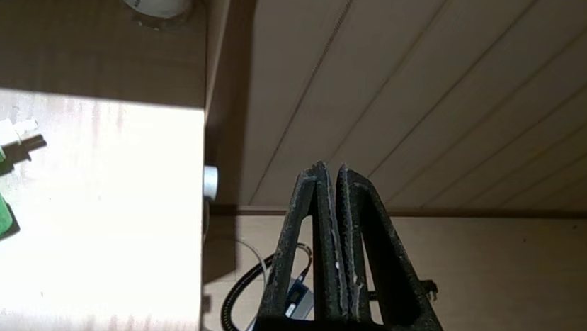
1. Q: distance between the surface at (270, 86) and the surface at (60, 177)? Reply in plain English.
Best guess: 0.446m.
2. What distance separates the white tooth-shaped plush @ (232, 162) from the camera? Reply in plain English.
This photo doesn't show any white tooth-shaped plush.
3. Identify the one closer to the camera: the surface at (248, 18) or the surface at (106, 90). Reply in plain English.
Closer: the surface at (248, 18)
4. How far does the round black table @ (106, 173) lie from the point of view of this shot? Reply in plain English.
This photo doesn't show any round black table.
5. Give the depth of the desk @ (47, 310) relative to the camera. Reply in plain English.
Close to 0.323m.
